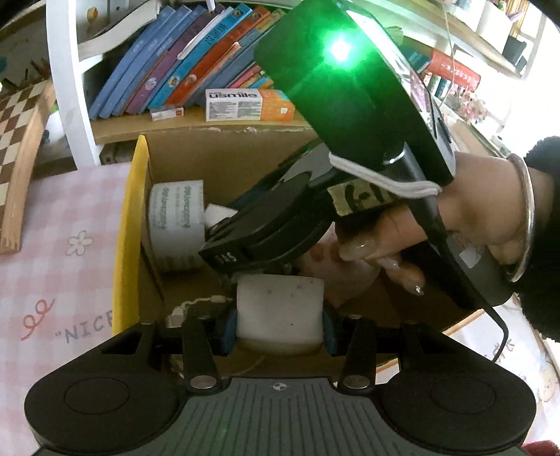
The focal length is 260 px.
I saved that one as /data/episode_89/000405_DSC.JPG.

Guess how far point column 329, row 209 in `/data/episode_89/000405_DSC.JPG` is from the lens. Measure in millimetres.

It's 110 millimeters away.

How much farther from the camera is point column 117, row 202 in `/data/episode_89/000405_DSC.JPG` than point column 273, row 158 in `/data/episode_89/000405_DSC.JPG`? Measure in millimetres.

Just about 39 millimeters.

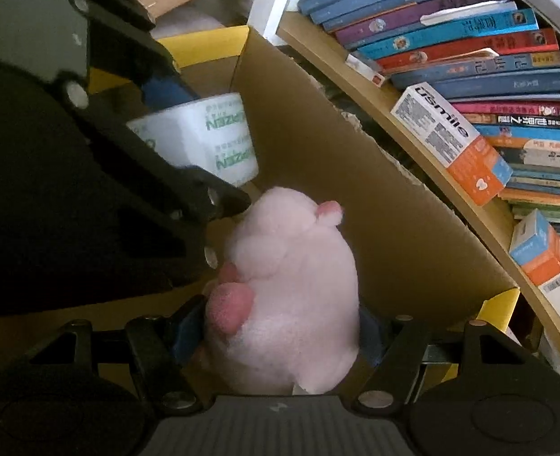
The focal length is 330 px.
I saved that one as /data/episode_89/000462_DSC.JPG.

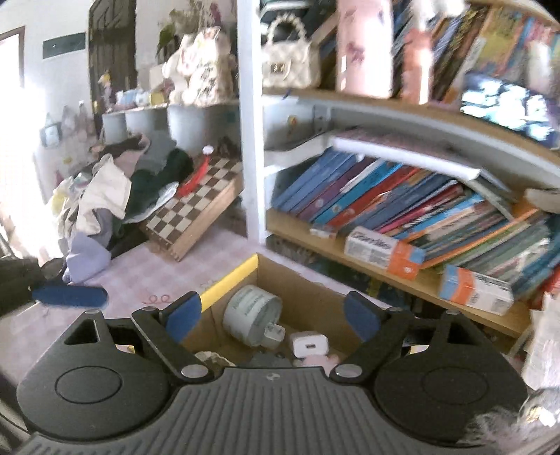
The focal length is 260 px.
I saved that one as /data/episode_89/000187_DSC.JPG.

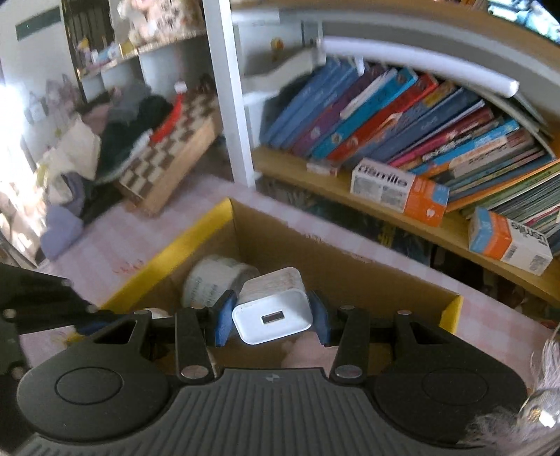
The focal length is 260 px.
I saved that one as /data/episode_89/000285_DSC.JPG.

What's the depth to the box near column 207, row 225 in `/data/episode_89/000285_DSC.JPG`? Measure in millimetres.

It's 249 millimeters away.

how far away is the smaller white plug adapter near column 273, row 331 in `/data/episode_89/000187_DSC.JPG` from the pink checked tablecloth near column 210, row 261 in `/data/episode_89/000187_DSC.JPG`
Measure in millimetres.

roughly 241 millimeters

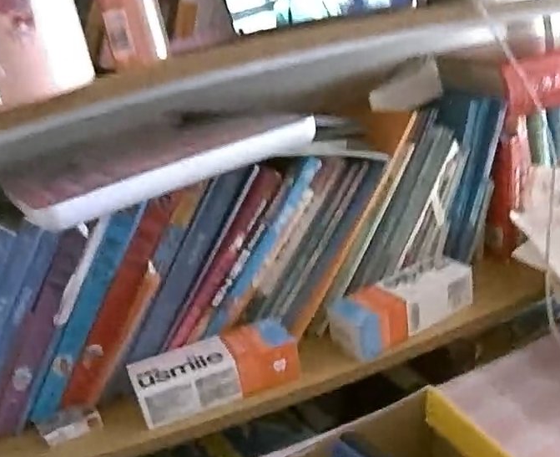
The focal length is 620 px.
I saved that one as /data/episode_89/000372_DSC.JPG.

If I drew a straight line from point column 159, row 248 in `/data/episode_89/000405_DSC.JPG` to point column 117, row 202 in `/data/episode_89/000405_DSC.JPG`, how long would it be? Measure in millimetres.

Best guess: 160 millimeters.

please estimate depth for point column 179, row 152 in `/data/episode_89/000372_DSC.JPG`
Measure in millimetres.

It's roughly 440 millimeters from the lens.

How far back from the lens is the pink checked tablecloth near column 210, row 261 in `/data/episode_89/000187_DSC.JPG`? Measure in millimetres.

Depth: 530 millimeters.

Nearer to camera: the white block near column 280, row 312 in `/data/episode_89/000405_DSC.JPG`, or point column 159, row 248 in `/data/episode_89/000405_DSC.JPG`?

The white block near column 280, row 312 in `/data/episode_89/000405_DSC.JPG`, by the look of it.

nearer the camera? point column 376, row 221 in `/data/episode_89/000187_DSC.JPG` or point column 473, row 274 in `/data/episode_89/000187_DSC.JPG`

I'd say point column 473, row 274 in `/data/episode_89/000187_DSC.JPG`.

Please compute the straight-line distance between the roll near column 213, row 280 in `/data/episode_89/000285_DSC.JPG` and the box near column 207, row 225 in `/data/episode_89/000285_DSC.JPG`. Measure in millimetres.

Looks like 55 millimeters.

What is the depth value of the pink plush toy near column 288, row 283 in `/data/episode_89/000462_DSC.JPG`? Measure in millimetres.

I'd estimate 113 millimeters.

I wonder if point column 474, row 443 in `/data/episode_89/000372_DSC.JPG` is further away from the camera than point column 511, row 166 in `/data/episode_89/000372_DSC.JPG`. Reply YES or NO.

NO.

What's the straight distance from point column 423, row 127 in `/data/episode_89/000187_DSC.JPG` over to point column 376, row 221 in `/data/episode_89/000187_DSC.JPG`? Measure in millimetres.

Around 239 millimeters.

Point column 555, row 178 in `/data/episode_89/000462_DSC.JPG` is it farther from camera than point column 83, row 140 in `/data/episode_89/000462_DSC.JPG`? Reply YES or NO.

YES.

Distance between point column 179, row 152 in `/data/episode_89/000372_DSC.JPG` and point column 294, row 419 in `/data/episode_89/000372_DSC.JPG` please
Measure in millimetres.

My estimate is 340 millimeters.

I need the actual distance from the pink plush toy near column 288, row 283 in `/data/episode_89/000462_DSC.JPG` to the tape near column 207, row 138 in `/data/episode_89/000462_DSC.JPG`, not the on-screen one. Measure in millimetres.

Roughly 74 millimeters in a straight line.

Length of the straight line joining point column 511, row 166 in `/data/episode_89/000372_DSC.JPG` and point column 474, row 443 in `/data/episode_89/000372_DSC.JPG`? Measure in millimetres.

It comes to 385 millimeters.

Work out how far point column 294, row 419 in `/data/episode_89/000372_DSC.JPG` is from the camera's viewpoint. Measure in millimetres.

The depth is 646 millimeters.

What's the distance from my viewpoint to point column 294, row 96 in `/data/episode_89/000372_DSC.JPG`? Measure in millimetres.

The camera is 682 millimeters from point column 294, row 96 in `/data/episode_89/000372_DSC.JPG`.

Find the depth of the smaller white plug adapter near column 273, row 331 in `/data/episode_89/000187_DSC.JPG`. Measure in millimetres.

Its depth is about 342 millimeters.

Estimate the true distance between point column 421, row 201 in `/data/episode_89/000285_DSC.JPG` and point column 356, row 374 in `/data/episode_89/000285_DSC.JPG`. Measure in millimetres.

Roughly 321 millimeters.

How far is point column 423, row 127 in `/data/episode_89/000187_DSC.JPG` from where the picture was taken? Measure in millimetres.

The depth is 457 millimeters.

